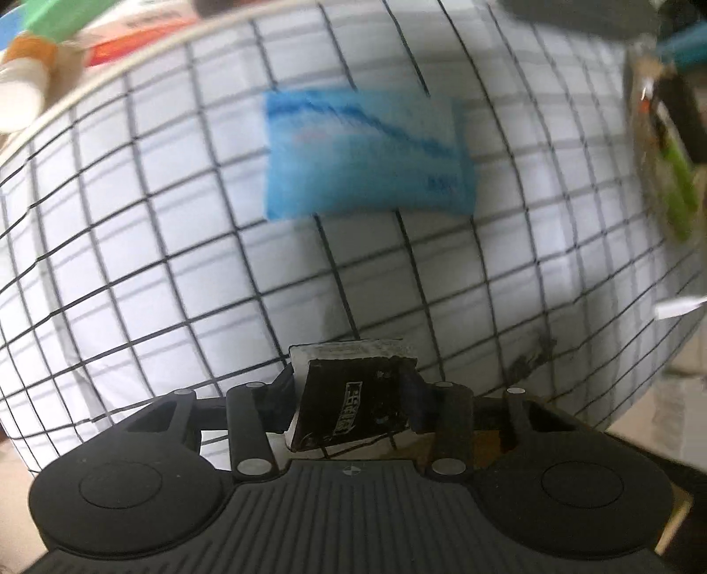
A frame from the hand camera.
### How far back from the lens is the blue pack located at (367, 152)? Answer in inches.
7.9 inches

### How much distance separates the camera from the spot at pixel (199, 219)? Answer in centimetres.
19.4 centimetres

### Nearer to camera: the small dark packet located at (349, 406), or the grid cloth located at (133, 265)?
The small dark packet

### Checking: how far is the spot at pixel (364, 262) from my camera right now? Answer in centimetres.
21.5 centimetres

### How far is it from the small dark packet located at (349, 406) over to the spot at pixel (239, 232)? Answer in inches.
5.1 inches

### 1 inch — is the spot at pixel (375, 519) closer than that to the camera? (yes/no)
No

